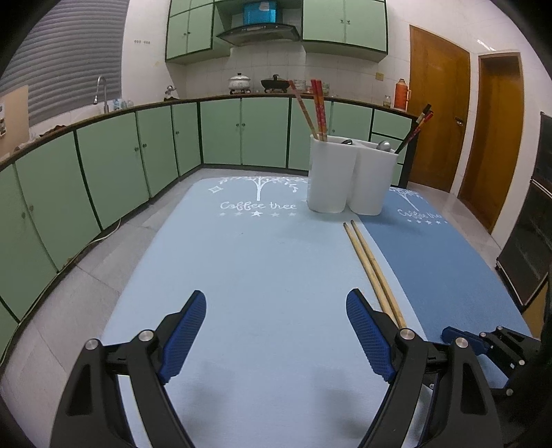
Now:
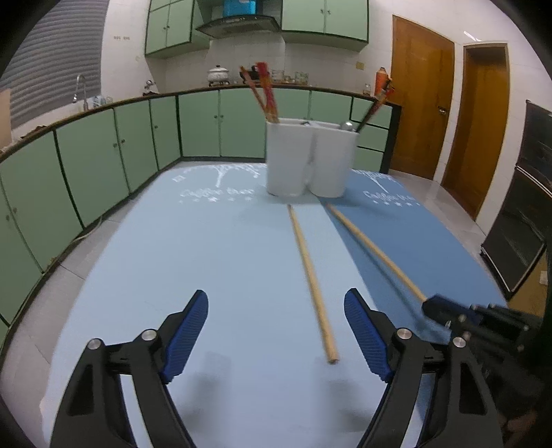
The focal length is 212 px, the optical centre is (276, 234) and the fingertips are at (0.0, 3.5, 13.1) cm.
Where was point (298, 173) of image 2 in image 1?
[341, 190]
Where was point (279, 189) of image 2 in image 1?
[321, 206]
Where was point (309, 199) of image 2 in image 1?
[350, 217]
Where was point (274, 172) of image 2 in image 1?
[318, 189]
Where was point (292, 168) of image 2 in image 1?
[336, 185]
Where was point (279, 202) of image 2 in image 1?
[321, 218]
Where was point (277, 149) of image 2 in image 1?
[322, 166]
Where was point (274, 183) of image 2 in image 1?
[316, 199]
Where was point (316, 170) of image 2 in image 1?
[356, 188]
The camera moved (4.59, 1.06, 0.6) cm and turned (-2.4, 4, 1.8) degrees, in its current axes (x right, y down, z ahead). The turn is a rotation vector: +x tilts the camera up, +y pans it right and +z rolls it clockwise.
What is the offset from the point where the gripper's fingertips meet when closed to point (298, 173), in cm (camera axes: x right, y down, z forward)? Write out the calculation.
Same point in image 1: (341, 190)
Lens distortion: too large to triangulate
Depth ≈ 33.4 cm
Right of the camera ≈ 3.7 cm
Down from the camera ≈ -10.0 cm
Offset = (right, down, depth) − fingertips = (3.7, -10.0, 33.4) − (0.0, 3.5, 13.1) = (3.7, -13.5, 20.3) cm
Between the fingers? no
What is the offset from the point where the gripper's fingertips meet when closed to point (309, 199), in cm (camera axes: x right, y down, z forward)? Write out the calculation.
Same point in image 1: (350, 217)
Lens distortion: too large to triangulate
Depth ≈ 35.3 cm
Right of the camera = (x − centre x) × depth / focal length = (309 − 276) × 35.3 / 212 = 5.5 cm
Down from the camera = (y − centre y) × depth / focal length = (199 − 234) × 35.3 / 212 = -5.8 cm
Offset = (right, down, depth) − fingertips = (5.5, -5.8, 35.3) − (0.0, 3.5, 13.1) = (5.5, -9.3, 22.2) cm
Between the fingers? no
